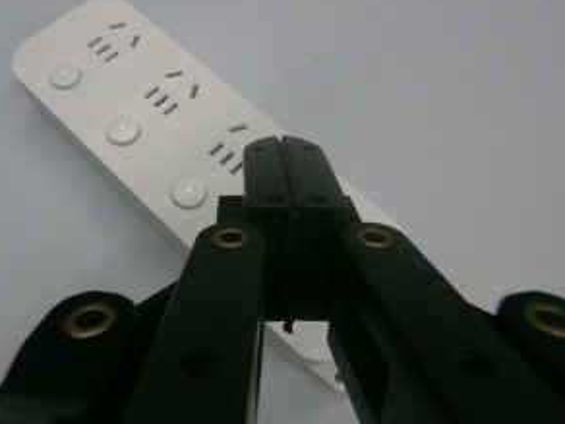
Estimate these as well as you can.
Q: Calling sorted(objects, key=lambda o: o.y) on pixel coordinates with y pointing down, which is last, the round button near (188, 190) or the power strip near (157, 121)?
A: the round button
Q: Suppose the gripper picks items starting from the bottom of the frame and working up. Which of the power strip near (157, 121) or the round button near (188, 190) does it pick second?
A: the power strip
